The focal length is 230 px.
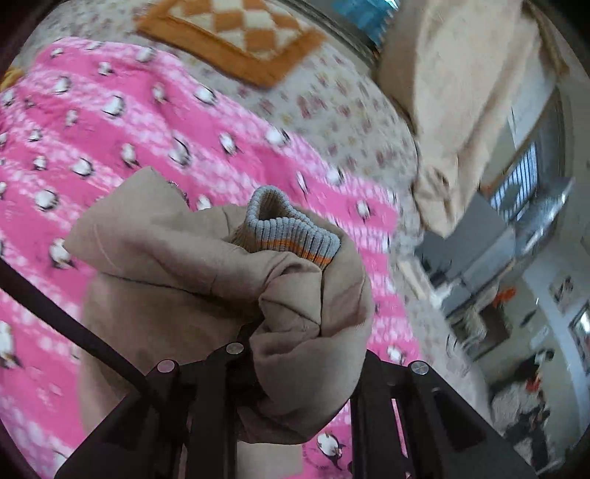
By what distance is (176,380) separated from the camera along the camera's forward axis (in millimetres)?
62

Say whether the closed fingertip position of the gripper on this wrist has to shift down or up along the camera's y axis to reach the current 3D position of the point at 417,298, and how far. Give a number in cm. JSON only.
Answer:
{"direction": "down", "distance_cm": 11.8}

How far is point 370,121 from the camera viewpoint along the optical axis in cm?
50.0

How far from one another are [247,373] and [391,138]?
647 mm

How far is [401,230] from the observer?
2.252 feet

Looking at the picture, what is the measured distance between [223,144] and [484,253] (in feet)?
3.583

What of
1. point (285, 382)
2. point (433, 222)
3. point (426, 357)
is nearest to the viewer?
point (285, 382)

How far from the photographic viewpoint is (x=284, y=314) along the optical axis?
0.290 ft

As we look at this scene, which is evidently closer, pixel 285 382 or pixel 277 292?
pixel 285 382

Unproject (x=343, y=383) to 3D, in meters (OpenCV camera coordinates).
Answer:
(0.016, 0.046, 0.066)

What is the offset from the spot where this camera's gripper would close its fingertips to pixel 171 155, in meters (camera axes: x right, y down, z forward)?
(-0.223, -0.200, 0.211)

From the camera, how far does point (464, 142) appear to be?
64.8 centimetres

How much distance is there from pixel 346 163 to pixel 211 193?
341mm

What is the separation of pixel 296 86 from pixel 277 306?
0.495m

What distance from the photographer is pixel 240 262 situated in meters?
0.107

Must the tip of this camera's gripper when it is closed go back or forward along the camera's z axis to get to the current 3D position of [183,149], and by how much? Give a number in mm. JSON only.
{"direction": "forward", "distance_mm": 213}

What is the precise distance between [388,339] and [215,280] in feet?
1.292

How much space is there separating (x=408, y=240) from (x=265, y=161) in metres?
0.571

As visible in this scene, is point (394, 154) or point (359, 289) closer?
point (359, 289)

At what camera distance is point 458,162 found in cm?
67.9

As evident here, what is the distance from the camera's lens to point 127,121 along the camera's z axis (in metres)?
0.281

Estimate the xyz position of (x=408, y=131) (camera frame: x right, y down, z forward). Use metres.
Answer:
(0.350, -0.359, 0.578)

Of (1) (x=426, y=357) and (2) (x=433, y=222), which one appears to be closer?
(1) (x=426, y=357)

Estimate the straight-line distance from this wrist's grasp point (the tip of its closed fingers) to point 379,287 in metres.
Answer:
0.446

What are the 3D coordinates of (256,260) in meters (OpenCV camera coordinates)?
(-0.018, 0.006, 0.107)

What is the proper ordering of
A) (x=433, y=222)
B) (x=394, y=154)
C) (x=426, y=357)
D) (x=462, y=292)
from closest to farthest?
(x=426, y=357), (x=394, y=154), (x=433, y=222), (x=462, y=292)

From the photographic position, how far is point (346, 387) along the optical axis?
0.065 metres
